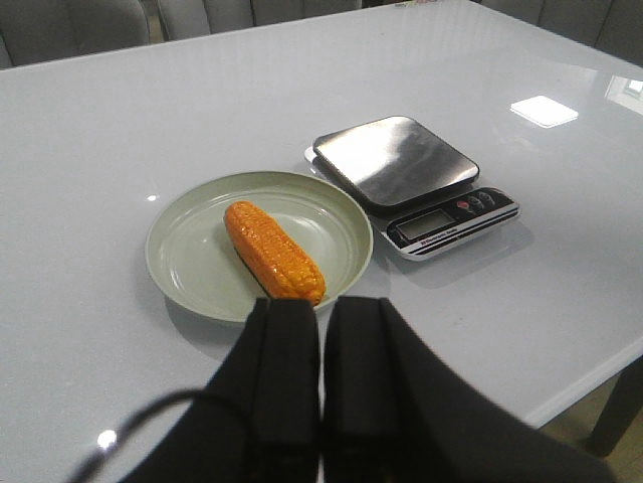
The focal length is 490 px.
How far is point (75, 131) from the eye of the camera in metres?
0.627

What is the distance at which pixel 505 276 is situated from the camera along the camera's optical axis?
1.470ft

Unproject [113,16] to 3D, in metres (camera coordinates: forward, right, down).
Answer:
(0.965, -0.406, -0.392)

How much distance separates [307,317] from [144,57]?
2.653 ft

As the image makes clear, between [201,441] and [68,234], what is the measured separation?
0.469 metres

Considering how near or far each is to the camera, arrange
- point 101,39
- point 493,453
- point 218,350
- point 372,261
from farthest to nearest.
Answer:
point 101,39
point 372,261
point 218,350
point 493,453

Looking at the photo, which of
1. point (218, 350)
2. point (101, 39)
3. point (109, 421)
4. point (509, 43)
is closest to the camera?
point (109, 421)

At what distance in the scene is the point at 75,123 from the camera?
2.106 ft

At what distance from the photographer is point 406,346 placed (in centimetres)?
9.1

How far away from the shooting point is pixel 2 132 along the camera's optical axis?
621mm

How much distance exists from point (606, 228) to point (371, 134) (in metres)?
0.261

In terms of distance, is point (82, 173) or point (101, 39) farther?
point (101, 39)

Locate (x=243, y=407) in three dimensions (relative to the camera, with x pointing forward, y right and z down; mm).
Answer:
(75, -12, 29)

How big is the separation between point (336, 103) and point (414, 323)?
391mm

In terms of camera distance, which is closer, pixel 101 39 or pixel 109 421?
pixel 109 421

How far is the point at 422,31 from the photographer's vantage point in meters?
0.925

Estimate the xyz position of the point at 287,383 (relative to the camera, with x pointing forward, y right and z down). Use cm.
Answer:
(8.4, -0.6, 2.8)

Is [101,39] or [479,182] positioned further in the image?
[101,39]

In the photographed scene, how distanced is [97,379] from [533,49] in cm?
84.0

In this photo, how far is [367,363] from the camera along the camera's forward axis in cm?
9.2

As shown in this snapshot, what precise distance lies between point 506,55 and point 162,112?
0.573m

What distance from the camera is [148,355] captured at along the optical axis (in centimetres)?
37.5

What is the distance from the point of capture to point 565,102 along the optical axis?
71.7 centimetres
